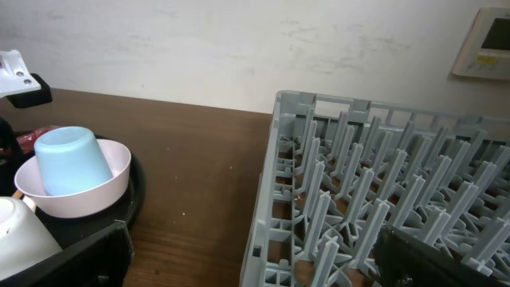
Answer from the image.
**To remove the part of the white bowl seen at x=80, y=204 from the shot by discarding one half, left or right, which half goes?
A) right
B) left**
B

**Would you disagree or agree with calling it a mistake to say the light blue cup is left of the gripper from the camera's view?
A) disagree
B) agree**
A

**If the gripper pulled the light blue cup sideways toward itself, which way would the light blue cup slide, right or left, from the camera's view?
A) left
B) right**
B

